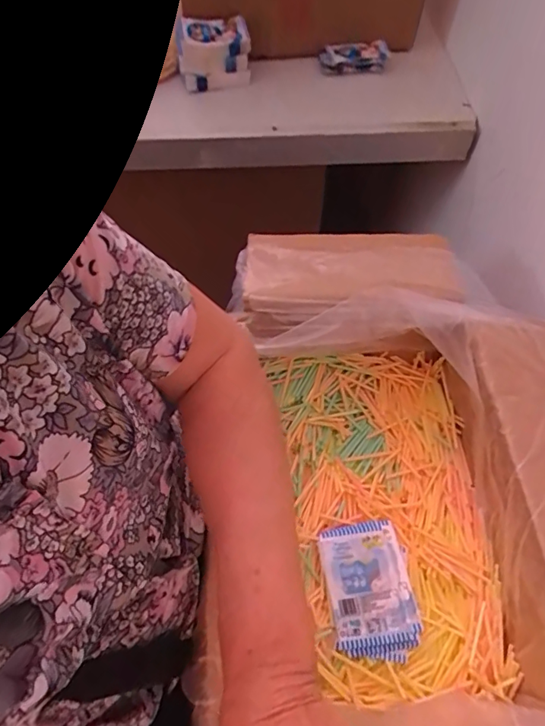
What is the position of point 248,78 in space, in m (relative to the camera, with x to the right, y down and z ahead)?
(-0.037, -0.442, 0.709)

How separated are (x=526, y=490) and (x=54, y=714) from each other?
1.326ft

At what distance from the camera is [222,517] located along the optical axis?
30.0 cm

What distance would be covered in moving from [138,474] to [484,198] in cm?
69.6

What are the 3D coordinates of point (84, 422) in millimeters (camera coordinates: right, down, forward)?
(-103, 32, 250)

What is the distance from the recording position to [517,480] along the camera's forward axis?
1.322ft

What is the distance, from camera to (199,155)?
682mm

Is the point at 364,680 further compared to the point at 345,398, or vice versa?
the point at 345,398

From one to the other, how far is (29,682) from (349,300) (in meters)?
0.40

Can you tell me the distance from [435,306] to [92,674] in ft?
1.39

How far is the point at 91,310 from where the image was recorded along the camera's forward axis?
0.26 m

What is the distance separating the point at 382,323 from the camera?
1.559ft

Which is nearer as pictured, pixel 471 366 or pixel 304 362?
pixel 471 366

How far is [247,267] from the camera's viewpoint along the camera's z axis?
0.52 meters

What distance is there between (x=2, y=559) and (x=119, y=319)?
139 millimetres

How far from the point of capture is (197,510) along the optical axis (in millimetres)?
389

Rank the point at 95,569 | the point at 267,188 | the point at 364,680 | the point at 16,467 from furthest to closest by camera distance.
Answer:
the point at 267,188, the point at 364,680, the point at 95,569, the point at 16,467

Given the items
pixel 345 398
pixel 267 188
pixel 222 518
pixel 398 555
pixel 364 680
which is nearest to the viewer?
pixel 222 518

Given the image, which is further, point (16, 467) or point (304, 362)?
point (304, 362)

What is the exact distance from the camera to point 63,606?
25.7 cm

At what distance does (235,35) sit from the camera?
672 mm

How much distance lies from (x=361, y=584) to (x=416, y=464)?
0.489ft

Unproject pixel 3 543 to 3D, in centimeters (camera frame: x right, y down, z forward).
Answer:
(-13.1, 8.8, 22.3)
